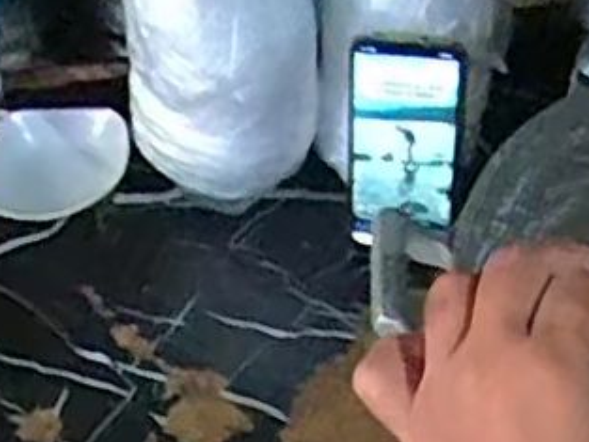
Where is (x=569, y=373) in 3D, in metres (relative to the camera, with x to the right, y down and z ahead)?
(0.081, 0.045, 0.330)

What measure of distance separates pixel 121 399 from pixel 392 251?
273 millimetres

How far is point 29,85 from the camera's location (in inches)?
34.46

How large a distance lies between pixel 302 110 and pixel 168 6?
0.127 m

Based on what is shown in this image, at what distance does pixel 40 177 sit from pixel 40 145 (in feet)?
0.087

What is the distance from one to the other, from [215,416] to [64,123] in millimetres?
263

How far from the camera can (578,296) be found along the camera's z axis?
0.362m

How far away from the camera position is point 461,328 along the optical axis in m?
0.351

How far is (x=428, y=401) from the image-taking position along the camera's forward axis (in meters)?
0.352

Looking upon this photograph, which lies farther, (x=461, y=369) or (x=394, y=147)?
(x=394, y=147)

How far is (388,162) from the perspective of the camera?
0.767m

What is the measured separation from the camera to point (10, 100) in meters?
0.877

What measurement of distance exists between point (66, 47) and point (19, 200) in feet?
0.396

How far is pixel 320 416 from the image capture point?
72.1 cm

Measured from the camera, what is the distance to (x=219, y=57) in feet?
2.347

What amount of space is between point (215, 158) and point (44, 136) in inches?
5.78

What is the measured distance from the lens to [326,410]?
28.36 inches

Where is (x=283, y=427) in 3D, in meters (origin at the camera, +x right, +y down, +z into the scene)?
(-0.007, 0.135, 0.733)

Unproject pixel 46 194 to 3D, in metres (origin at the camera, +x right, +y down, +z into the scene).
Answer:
(-0.187, -0.019, 0.877)
